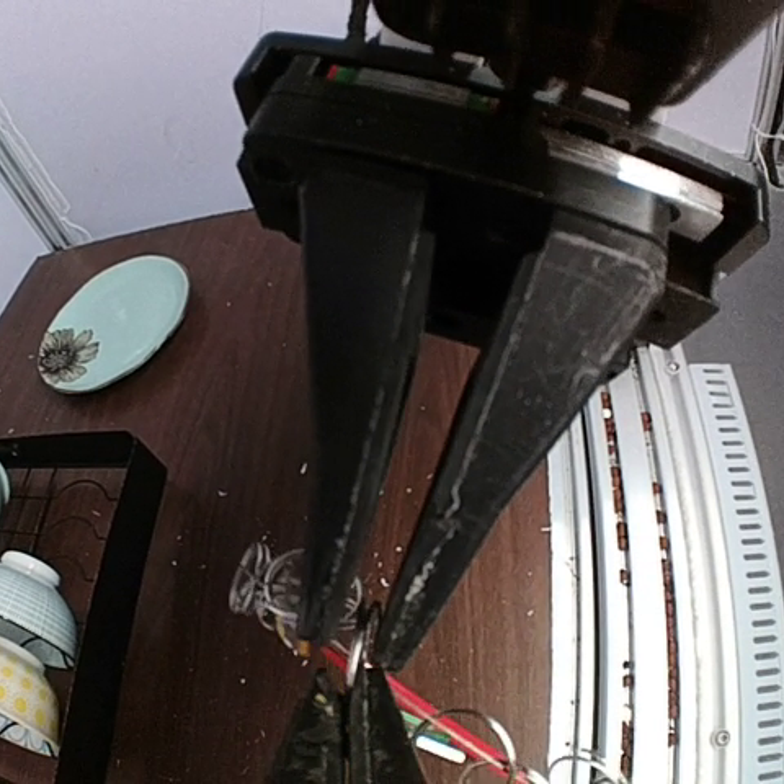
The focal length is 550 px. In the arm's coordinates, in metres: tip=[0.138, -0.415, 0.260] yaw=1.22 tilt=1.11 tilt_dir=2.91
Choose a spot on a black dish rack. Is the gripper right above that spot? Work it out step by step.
Black dish rack: pixel (82, 510)
Where the gripper would land: (451, 742)
Error right in the picture ≈ -0.291 m
Error up in the picture ≈ 0.177 m
Picture right, in the arm's axes = (cos(yaw), sin(yaw)) = (cos(1.22), sin(1.22)) = (0.344, 0.939)
Picture up, in the arm's axes = (-sin(yaw), cos(yaw)) = (-0.939, 0.344)
Move = error right · picture right + error up · picture up = -0.291 · (0.344, 0.939) + 0.177 · (-0.939, 0.344) = (-0.266, -0.212) m
Target = tip + move = (0.138, -0.415) + (-0.266, -0.212) = (-0.128, -0.627) m
Length of the move = √((-0.266)² + (-0.212)²) = 0.340 m
Lined up (within 0.02 m)? 0.340 ≥ 0.02, so no
